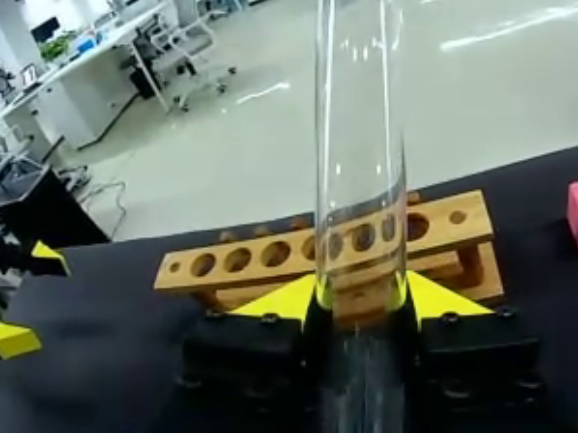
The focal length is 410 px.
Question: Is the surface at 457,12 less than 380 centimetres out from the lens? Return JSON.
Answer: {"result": true}

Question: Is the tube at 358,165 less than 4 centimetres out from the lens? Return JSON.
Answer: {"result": false}

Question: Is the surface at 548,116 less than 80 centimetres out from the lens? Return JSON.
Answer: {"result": false}

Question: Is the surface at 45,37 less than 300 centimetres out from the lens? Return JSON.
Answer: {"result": false}

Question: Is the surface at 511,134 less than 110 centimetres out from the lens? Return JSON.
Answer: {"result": false}

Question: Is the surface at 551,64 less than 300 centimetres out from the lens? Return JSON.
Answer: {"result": true}

